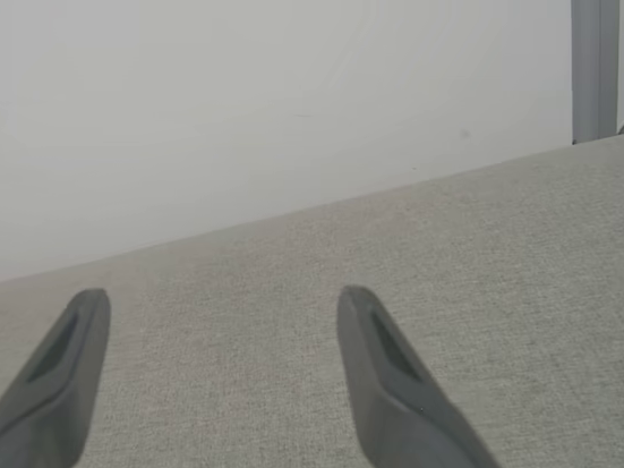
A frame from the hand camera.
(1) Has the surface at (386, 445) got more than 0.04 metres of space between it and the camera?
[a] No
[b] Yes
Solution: [b] Yes
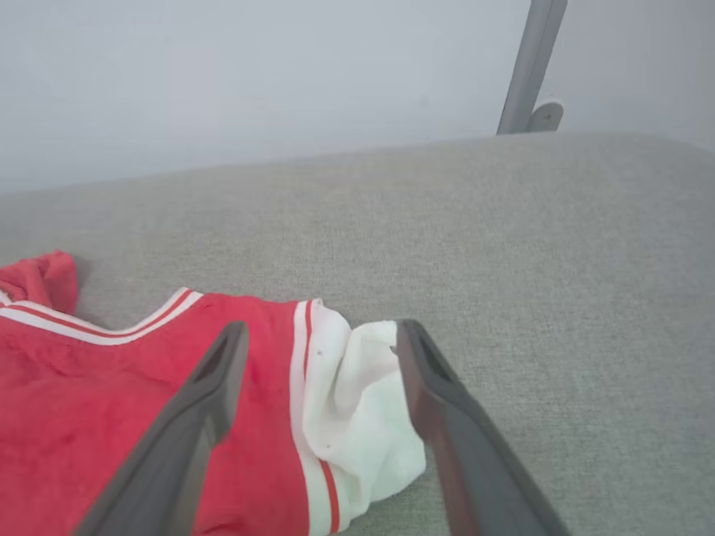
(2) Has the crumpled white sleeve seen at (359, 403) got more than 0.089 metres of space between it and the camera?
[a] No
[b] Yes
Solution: [b] Yes
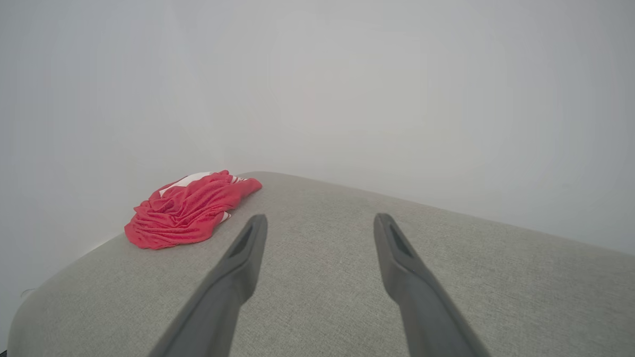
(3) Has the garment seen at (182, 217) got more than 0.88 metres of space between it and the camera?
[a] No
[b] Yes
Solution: [a] No
